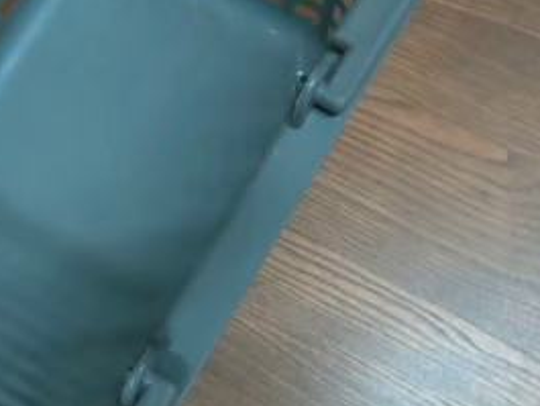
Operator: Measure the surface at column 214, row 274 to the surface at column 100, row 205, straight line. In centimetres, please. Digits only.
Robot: 28.9
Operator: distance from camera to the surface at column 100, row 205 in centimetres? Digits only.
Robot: 46.0
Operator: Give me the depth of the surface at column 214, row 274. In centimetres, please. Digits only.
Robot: 19.0
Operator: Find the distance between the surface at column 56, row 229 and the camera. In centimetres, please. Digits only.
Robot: 45.7
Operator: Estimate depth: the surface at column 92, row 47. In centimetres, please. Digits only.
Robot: 48.5
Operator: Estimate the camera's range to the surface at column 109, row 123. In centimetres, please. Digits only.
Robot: 47.3
